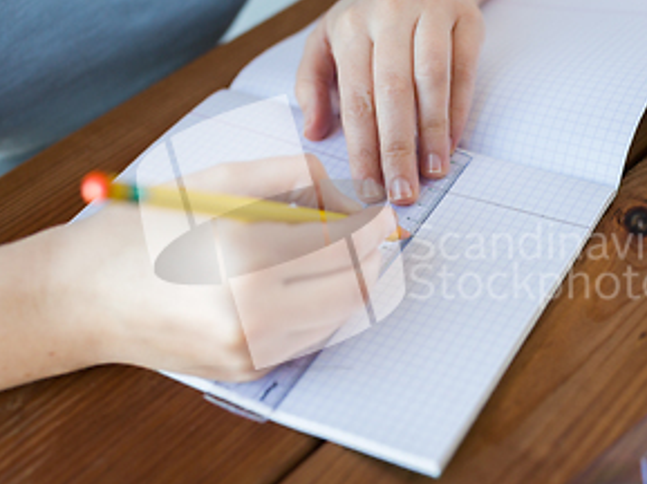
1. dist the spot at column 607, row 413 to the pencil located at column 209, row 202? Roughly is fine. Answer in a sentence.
The segment joining the spot at column 607, row 413 and the pencil located at column 209, row 202 has a length of 20 cm.
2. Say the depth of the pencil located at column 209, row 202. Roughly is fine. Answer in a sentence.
In this image, the depth of the pencil located at column 209, row 202 is roughly 43 cm.
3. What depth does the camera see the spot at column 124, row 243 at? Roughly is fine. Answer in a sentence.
Along the camera's viewing axis, the spot at column 124, row 243 is 42 cm out.
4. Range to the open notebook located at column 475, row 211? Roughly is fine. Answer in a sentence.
In camera coordinates, the open notebook located at column 475, row 211 has a depth of 47 cm.
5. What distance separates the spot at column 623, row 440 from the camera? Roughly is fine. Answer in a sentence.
Seen from the camera, the spot at column 623, row 440 lies at a depth of 38 cm.
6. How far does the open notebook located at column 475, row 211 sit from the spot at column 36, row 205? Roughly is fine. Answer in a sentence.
The vector from the spot at column 36, row 205 to the open notebook located at column 475, row 211 has a length of 24 cm.
